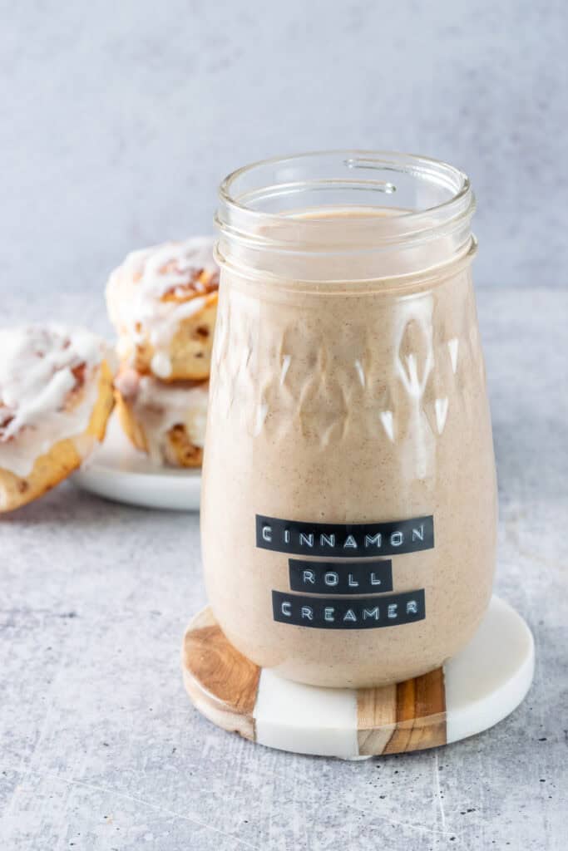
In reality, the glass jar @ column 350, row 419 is 0.08 metres wide.
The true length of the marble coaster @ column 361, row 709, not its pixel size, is 0.10 metres.
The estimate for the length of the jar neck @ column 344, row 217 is 0.07 metres.
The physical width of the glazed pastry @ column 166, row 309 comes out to 0.05 metres.
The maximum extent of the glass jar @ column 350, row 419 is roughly 0.15 metres.
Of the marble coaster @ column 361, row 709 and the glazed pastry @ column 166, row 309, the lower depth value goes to the marble coaster.
